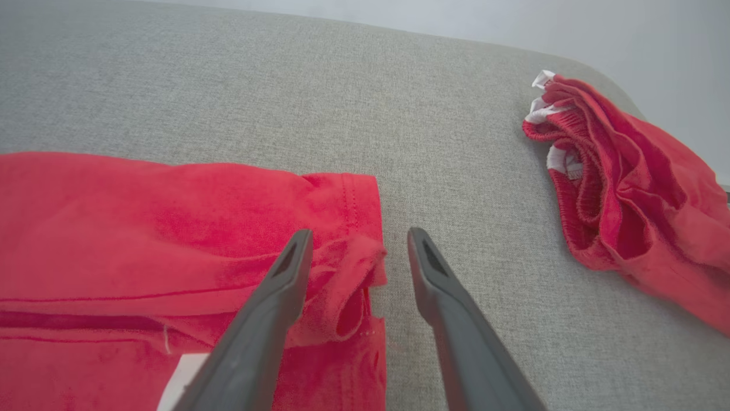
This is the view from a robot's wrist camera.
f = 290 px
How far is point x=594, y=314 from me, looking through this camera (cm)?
It's 14.6 cm away.
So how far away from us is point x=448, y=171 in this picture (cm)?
The camera is 18.9 cm from point x=448, y=171.
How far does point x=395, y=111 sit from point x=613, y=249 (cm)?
About 15.8 cm apart.
